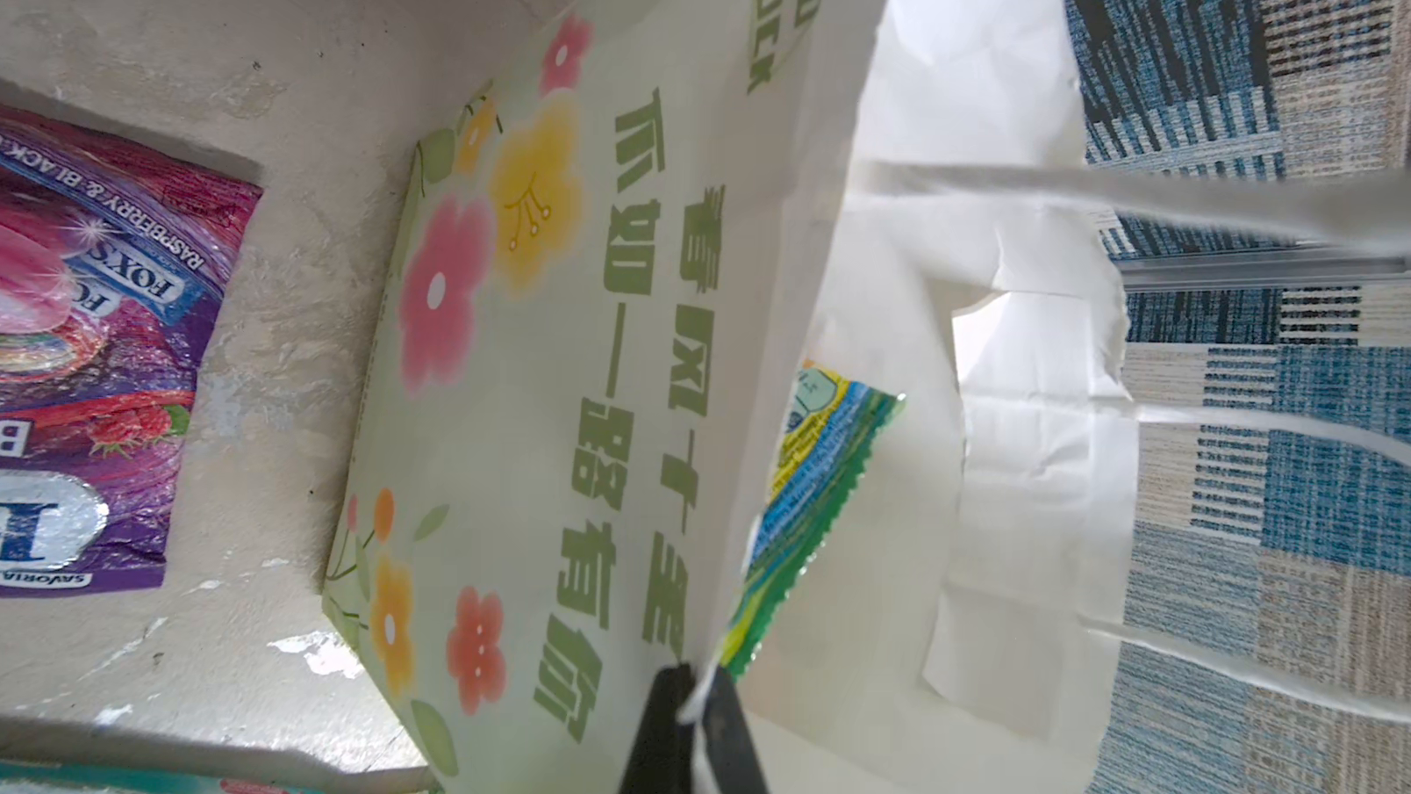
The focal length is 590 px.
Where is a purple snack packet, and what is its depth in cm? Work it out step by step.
Location: (60, 243)
Endpoints: (71, 126), (71, 590)
Apparent size = 590 - 126 = 464 px
Real size ≈ 15.1 cm
Depth = focal length × real size / apparent size = 590 × 15.1 / 464 = 19.2 cm
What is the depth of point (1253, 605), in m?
0.641
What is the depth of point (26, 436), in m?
0.191
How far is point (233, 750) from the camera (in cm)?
25.1
